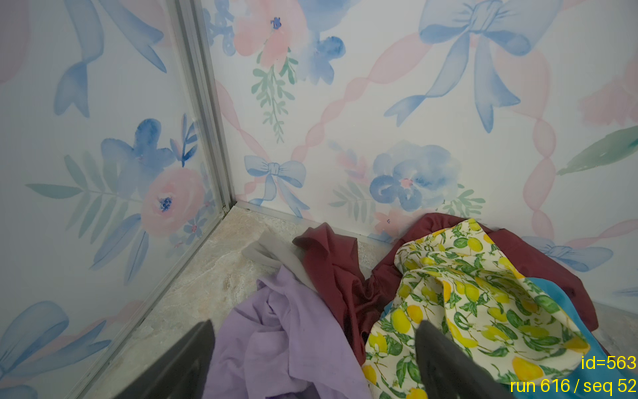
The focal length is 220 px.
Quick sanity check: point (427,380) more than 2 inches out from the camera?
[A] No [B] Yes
B

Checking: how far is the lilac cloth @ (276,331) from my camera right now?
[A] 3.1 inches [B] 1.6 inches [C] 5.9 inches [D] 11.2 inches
D

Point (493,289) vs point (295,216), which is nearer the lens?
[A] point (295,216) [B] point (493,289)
B

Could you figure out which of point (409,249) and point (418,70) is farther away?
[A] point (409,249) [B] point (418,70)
A

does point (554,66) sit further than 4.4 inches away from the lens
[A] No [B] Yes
B

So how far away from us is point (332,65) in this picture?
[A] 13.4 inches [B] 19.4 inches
A

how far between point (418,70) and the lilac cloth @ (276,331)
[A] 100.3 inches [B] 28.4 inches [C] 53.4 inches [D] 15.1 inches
D

